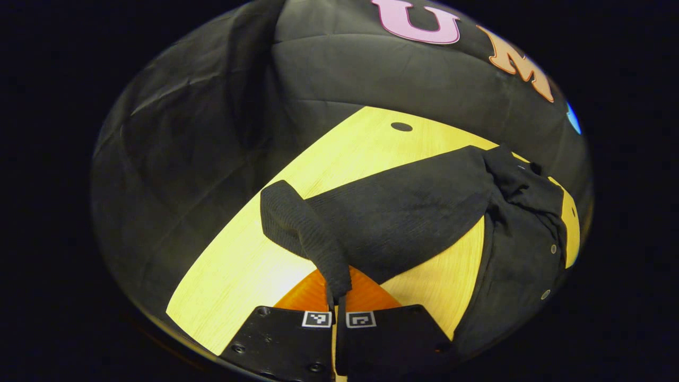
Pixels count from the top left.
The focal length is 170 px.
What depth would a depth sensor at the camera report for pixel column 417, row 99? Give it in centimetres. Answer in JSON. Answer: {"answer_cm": 40.5}
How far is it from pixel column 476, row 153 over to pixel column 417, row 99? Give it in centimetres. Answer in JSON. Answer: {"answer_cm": 28.1}
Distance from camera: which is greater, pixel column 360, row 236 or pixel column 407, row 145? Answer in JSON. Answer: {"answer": "pixel column 407, row 145"}
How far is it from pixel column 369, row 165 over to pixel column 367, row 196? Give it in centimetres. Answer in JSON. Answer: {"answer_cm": 6.6}
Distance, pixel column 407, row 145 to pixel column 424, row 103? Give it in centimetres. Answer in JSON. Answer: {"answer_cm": 29.1}
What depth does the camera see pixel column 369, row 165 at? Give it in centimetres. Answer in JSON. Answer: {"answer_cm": 23.5}
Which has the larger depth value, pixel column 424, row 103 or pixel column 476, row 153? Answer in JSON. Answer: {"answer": "pixel column 424, row 103"}
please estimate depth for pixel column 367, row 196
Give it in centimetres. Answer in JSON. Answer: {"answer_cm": 19.2}
